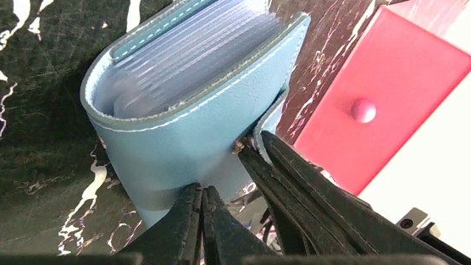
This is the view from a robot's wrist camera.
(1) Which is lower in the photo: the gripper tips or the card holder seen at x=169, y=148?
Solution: the gripper tips
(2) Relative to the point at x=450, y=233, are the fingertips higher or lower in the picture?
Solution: higher
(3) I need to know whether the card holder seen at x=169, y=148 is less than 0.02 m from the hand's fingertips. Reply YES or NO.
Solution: NO
